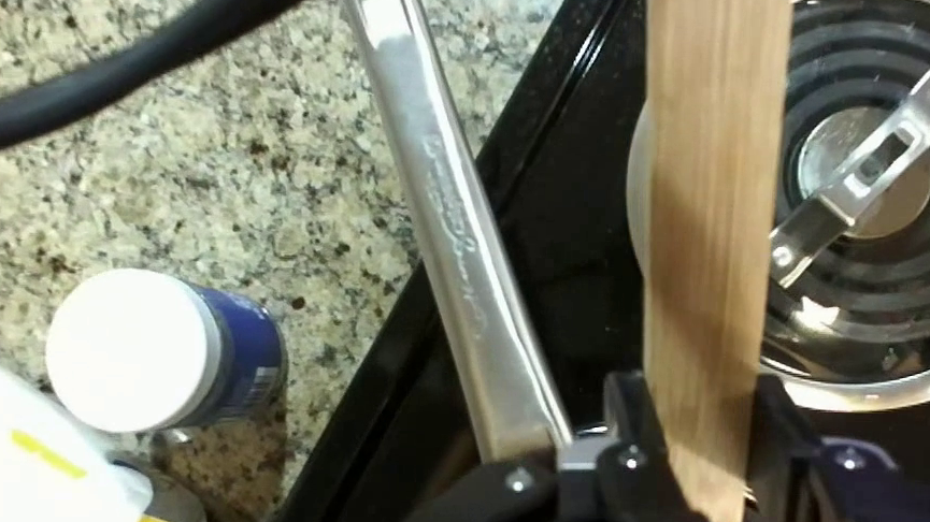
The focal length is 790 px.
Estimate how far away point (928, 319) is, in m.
0.313
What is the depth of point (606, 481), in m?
0.122
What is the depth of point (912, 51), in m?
0.315
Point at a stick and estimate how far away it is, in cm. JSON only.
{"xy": [718, 5], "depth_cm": 12.5}
